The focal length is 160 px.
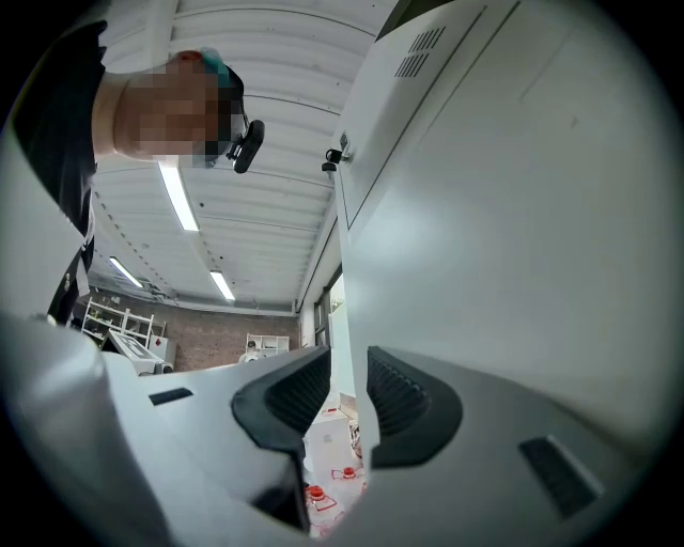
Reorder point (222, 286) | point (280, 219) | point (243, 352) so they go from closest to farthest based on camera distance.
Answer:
1. point (280, 219)
2. point (222, 286)
3. point (243, 352)

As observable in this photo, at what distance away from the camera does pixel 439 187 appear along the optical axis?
76mm

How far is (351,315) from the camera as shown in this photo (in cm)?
16.7

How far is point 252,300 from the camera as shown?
4122 millimetres

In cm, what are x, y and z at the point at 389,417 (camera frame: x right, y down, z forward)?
(2.2, 7.7, 6.5)

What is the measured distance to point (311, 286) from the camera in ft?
10.714

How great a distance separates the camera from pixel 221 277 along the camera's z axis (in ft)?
7.754

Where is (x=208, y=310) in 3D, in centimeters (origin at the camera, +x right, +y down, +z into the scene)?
(-366.8, 109.4, 349.3)

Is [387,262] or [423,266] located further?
[387,262]

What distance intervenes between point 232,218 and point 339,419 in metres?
2.436

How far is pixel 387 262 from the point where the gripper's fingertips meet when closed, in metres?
0.071

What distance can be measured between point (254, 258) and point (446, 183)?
3024 millimetres

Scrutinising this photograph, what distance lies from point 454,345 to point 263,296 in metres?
4.558

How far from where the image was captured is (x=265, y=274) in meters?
3.059

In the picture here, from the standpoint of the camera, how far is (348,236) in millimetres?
202

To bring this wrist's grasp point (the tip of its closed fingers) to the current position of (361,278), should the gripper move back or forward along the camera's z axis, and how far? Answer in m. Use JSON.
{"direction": "forward", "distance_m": 0.050}

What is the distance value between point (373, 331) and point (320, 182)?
1.852m

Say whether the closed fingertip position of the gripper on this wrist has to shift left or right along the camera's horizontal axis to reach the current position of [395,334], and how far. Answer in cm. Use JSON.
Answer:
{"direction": "right", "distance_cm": 4.2}

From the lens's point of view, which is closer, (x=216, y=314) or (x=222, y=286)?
(x=222, y=286)

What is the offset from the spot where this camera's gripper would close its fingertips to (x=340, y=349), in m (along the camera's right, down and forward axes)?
(-0.081, 1.186, 2.228)

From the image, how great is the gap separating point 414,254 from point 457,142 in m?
0.068

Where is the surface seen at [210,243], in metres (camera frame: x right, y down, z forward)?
(-2.182, -0.425, 2.126)

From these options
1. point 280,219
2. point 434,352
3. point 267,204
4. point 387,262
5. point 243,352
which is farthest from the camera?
point 243,352

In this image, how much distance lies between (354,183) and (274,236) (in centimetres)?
234.9

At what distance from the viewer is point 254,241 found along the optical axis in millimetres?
2287

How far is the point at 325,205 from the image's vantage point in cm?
192.2

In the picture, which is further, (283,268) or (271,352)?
(271,352)
